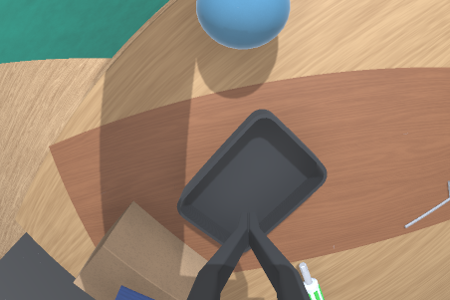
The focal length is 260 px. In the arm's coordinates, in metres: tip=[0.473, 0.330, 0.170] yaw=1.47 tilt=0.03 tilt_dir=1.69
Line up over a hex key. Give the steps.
Hex key: at (433, 208)
Where the gripper would land: (245, 166)
Offset right in the picture ≈ 0.237 m
Offset up in the picture ≈ -0.054 m
Picture right, in the arm's axes = (cos(yaw), sin(yaw)) = (cos(1.47), sin(1.47)) = (0.101, 0.995)
Picture up, in the arm's axes = (-sin(yaw), cos(yaw)) = (-0.995, 0.101)
Move = offset right × picture right + offset up × picture up = 0.237 × (0.101, 0.995) + (-0.054) × (-0.995, 0.101) = (0.078, 0.230) m
New position = tip + move = (0.473, 0.330) + (0.078, 0.230) = (0.551, 0.560) m
Distance to move = √(0.078² + 0.230²) = 0.243 m
Lined up before moving (within 0.02 m)? 0.243 ≥ 0.02, so no
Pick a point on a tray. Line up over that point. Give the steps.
Tray: at (252, 178)
Where the gripper would land: (245, 166)
Offset right in the picture ≈ 0.006 m
Offset up in the picture ≈ -0.012 m
Picture right, in the arm's axes = (cos(yaw), sin(yaw)) = (cos(1.47), sin(1.47)) = (0.101, 0.995)
Picture up, in the arm's axes = (-sin(yaw), cos(yaw)) = (-0.995, 0.101)
Move = offset right × picture right + offset up × picture up = 0.006 × (0.101, 0.995) + (-0.012) × (-0.995, 0.101) = (0.013, 0.005) m
New position = tip + move = (0.473, 0.330) + (0.013, 0.005) = (0.486, 0.335) m
Distance to move = √(0.013² + 0.005²) = 0.014 m
Lined up before moving (within 0.02 m)? 0.014 < 0.02, so yes
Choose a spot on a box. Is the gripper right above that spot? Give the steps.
Box: at (140, 262)
Where the gripper would land: (245, 166)
Offset right in the picture ≈ -0.093 m
Offset up in the picture ≈ -0.063 m
Picture right, in the arm's axes = (cos(yaw), sin(yaw)) = (cos(1.47), sin(1.47)) = (0.101, 0.995)
Picture up, in the arm's axes = (-sin(yaw), cos(yaw)) = (-0.995, 0.101)
Move = offset right × picture right + offset up × picture up = -0.093 × (0.101, 0.995) + (-0.063) × (-0.995, 0.101) = (0.053, -0.099) m
New position = tip + move = (0.473, 0.330) + (0.053, -0.099) = (0.526, 0.231) m
Distance to move = √(0.053² + (-0.099)²) = 0.112 m
Lined up (within 0.02 m)? 0.112 ≥ 0.02, so no
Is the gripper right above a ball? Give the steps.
Ball: at (243, 5)
Where the gripper would land: (245, 166)
Offset right in the picture ≈ -0.002 m
Offset up in the picture ≈ 0.128 m
Picture right, in the arm's axes = (cos(yaw), sin(yaw)) = (cos(1.47), sin(1.47)) = (0.101, 0.995)
Picture up, in the arm's axes = (-sin(yaw), cos(yaw)) = (-0.995, 0.101)
Move = offset right × picture right + offset up × picture up = -0.002 × (0.101, 0.995) + 0.128 × (-0.995, 0.101) = (-0.128, 0.011) m
New position = tip + move = (0.473, 0.330) + (-0.128, 0.011) = (0.345, 0.341) m
Distance to move = √((-0.128)² + 0.011²) = 0.128 m
Lined up (within 0.02 m)? 0.128 ≥ 0.02, so no
